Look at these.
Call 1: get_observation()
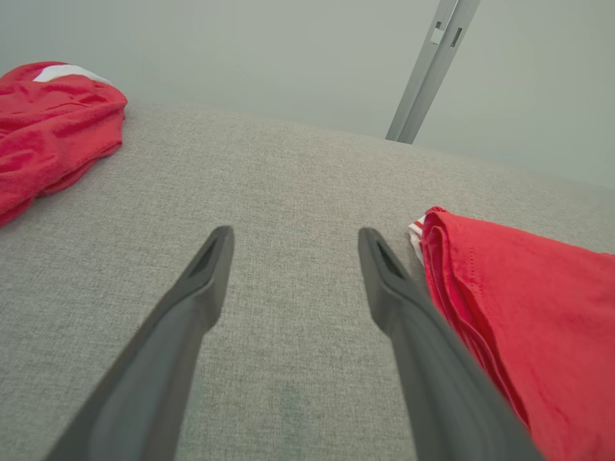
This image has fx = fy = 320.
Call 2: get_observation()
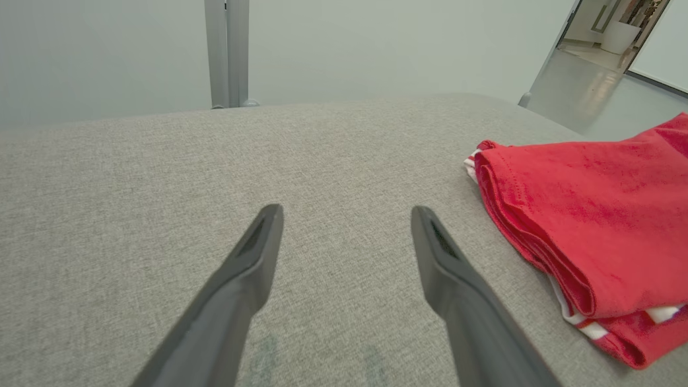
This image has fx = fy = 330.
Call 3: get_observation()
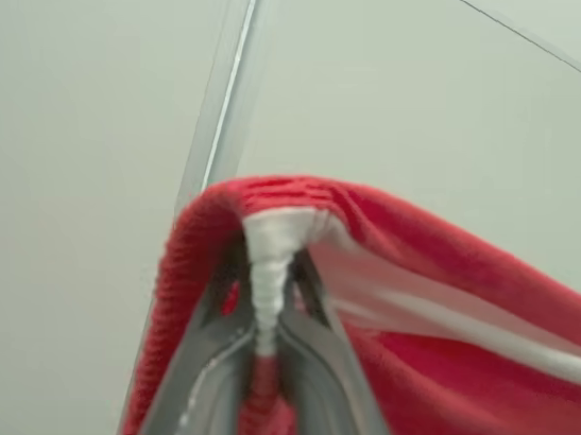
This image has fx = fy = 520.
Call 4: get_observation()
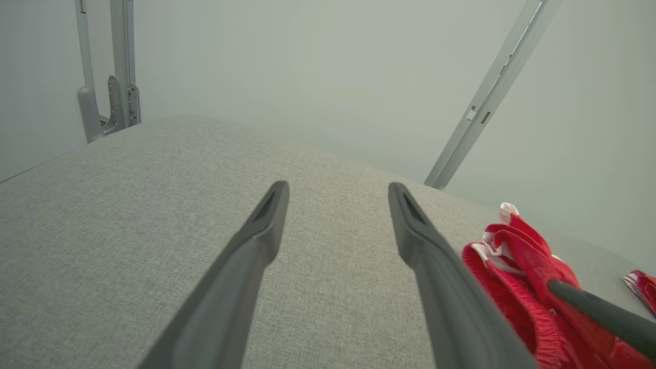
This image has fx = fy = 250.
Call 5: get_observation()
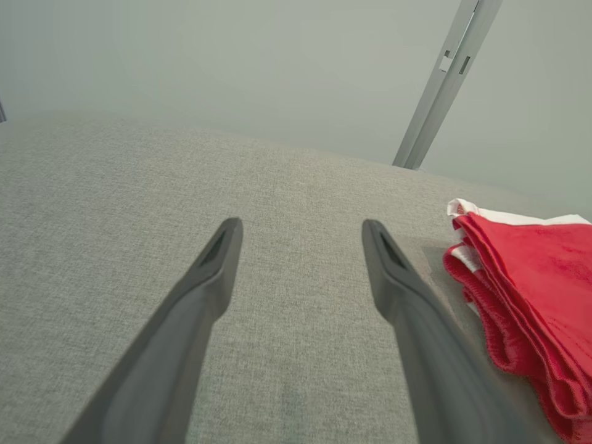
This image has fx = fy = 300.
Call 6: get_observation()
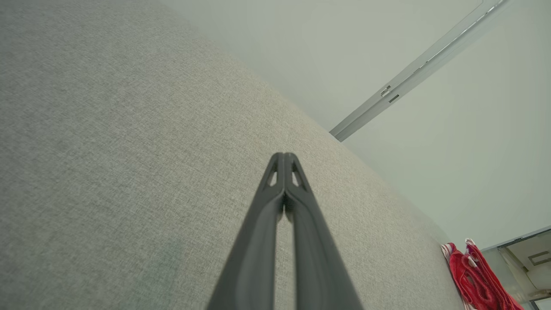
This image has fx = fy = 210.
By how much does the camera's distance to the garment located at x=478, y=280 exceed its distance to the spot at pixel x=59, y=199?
26.6 centimeters
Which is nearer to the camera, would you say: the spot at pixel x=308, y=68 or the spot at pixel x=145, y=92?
The spot at pixel x=145, y=92
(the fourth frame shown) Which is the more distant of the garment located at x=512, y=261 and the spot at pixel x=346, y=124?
The spot at pixel x=346, y=124
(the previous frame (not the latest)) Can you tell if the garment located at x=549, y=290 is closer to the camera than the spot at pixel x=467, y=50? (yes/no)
Yes
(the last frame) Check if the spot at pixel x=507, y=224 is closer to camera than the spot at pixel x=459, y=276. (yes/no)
No
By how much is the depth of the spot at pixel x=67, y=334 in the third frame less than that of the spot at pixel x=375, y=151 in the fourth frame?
12.0 centimeters
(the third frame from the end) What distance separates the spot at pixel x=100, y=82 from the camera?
73.8 centimeters
